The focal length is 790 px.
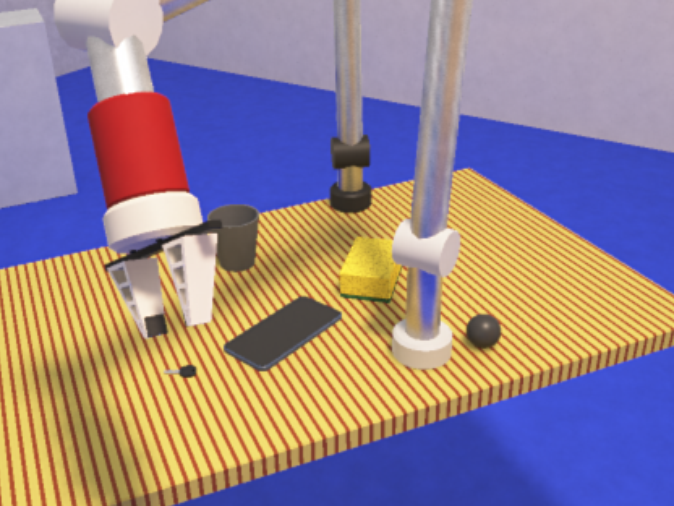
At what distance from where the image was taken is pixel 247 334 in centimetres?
101.2

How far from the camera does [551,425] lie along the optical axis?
1.91m

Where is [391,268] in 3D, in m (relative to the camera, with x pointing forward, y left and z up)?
(1.090, -0.074, -0.021)

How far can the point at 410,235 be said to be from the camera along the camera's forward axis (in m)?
0.90

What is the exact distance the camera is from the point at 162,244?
55.1cm

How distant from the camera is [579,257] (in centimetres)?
119.2

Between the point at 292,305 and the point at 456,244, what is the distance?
26.8 cm

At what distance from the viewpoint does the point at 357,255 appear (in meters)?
1.12

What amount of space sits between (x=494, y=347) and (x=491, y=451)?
0.91 m

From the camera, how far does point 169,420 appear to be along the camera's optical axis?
0.88 metres

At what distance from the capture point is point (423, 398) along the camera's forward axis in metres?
0.91

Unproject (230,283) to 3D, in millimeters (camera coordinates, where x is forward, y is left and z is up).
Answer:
(1141, 155, -44)

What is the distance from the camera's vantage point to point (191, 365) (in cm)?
96.4

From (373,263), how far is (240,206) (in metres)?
0.23

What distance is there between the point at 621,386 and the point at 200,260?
1729 mm

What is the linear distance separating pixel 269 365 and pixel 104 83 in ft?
1.59

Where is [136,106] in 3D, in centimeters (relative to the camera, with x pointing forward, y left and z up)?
(54.4, 14.1, 10.3)
